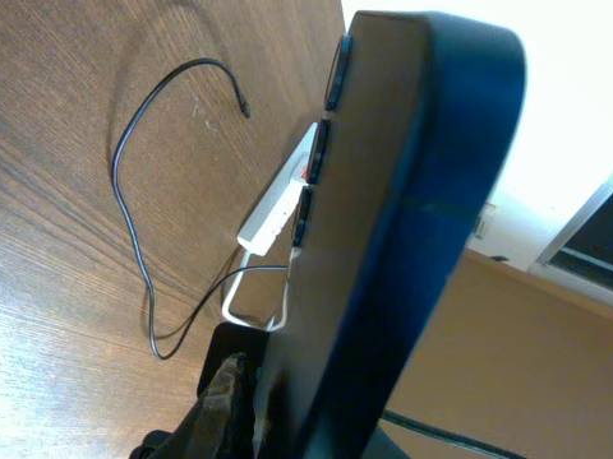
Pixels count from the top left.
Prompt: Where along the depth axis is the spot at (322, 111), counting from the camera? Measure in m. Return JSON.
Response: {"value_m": 0.606}

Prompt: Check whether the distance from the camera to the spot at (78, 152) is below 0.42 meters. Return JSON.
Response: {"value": true}

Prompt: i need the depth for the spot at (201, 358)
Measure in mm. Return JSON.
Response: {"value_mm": 613}

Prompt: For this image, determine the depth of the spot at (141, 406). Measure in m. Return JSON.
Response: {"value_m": 0.529}

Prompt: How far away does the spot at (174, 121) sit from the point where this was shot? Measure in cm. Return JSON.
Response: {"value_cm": 37.4}

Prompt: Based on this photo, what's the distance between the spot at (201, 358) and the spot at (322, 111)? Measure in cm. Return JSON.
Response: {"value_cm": 40.8}

